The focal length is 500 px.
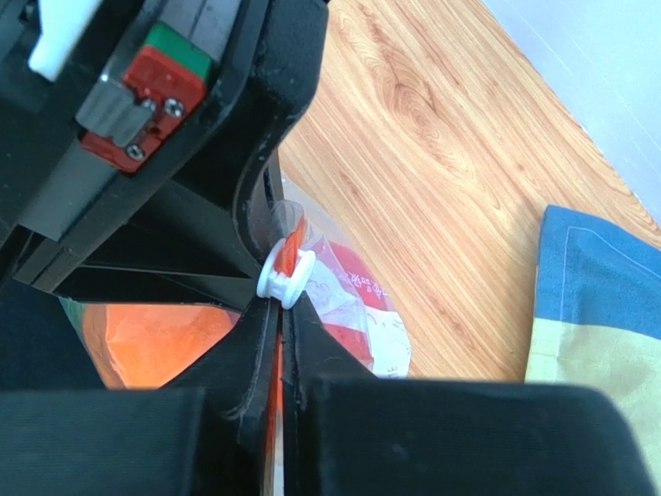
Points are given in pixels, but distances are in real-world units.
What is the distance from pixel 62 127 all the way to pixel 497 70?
1.753 ft

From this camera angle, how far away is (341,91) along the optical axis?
0.456 metres

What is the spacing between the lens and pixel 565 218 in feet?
1.455

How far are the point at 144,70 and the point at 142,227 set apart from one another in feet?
0.244

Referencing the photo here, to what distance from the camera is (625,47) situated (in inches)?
18.54

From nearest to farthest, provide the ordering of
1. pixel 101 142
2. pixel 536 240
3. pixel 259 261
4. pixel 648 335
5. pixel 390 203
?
pixel 101 142
pixel 259 261
pixel 648 335
pixel 390 203
pixel 536 240

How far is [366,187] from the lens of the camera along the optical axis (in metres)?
0.443

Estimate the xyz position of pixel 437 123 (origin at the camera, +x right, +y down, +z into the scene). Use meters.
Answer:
(0.100, -0.118, 0.485)

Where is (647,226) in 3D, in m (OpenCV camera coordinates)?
(0.323, -0.022, 0.545)

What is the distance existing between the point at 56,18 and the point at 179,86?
0.048 ft

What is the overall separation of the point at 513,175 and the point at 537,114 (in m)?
0.080

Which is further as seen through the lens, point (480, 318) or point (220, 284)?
point (480, 318)

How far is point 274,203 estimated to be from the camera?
13.0 cm

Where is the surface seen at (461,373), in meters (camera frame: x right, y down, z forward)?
(0.109, 0.106, 0.434)

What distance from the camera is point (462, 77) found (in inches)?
20.00

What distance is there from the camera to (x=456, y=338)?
44.0cm

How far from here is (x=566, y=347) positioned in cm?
41.1

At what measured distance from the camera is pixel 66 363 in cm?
30.9

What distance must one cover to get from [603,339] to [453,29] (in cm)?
32.5

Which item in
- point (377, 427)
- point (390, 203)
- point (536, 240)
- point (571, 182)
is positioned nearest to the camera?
point (377, 427)

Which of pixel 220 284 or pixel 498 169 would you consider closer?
pixel 220 284

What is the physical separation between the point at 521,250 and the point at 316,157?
8.30 inches

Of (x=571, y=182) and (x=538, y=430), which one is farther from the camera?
(x=571, y=182)
